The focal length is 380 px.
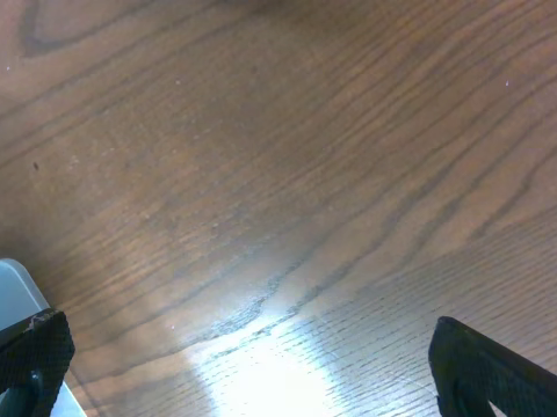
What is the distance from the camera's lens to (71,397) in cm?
27.4

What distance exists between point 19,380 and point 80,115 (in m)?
0.220

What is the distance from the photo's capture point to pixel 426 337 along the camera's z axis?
261 millimetres

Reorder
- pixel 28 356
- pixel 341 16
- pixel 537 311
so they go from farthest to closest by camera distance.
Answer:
1. pixel 537 311
2. pixel 341 16
3. pixel 28 356

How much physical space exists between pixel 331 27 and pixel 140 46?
12.4 cm

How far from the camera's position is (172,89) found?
245 mm

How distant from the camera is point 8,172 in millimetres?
255

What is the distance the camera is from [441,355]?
0.306ft

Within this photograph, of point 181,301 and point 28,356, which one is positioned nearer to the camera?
point 28,356

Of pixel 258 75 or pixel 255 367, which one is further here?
pixel 255 367

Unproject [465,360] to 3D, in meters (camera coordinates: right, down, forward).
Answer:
(0.039, 0.032, 0.083)

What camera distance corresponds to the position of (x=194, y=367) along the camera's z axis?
270 mm

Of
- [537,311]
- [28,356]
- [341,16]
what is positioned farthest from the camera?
[537,311]

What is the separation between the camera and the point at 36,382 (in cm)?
7.8

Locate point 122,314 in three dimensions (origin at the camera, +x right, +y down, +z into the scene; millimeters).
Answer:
(-115, 78, 267)

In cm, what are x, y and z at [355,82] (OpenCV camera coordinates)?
(4.8, -7.9, 24.1)

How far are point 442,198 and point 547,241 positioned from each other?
0.070 m

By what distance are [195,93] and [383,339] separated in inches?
8.22

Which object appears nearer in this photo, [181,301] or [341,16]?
[341,16]

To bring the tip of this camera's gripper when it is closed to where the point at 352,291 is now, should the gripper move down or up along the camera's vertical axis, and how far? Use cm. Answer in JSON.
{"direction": "down", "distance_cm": 2.1}

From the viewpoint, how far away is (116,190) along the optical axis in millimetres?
255

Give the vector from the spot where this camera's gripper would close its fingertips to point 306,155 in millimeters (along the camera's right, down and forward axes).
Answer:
(27, -69, 153)

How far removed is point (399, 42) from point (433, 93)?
1.48 inches

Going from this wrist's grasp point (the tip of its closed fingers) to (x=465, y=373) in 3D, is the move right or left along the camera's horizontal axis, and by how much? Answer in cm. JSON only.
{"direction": "right", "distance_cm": 4.8}

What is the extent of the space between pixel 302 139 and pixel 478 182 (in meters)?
0.114

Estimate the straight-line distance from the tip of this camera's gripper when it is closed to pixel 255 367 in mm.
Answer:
191

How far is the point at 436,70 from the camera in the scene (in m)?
0.239
